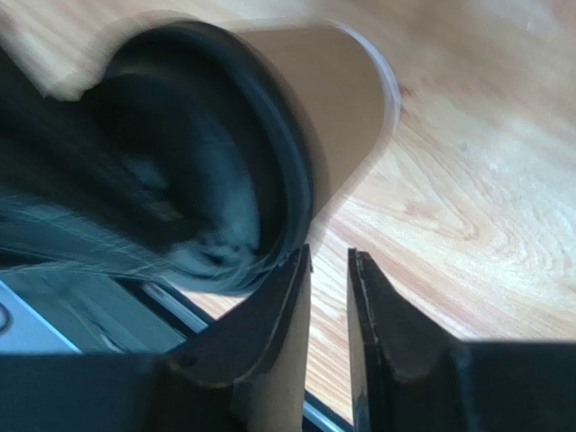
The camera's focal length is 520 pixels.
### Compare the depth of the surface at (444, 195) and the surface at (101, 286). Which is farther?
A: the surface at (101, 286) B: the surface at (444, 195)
A: the surface at (101, 286)

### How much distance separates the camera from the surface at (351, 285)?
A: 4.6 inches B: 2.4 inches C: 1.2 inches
A: 4.6 inches

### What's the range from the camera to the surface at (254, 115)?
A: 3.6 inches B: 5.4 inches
B: 5.4 inches

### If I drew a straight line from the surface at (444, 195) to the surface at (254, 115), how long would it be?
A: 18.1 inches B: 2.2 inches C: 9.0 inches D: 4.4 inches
D: 4.4 inches

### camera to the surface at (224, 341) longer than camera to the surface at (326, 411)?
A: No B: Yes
A: No

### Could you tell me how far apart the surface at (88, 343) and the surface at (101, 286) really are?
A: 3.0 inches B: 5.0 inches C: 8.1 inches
A: 3.0 inches

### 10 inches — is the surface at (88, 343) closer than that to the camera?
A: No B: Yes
A: No

